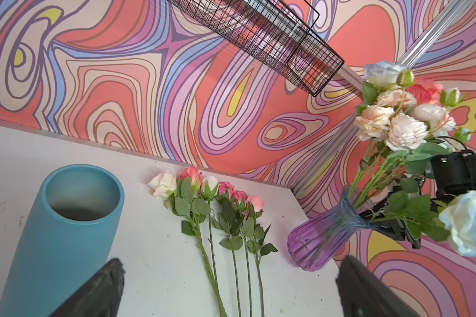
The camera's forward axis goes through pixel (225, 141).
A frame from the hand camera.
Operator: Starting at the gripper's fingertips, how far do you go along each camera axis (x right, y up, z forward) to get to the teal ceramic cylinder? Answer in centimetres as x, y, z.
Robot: -13.6, -2.3, 10.3
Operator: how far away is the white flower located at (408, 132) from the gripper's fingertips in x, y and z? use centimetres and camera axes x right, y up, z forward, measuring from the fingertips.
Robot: 31.6, 6.3, 31.4
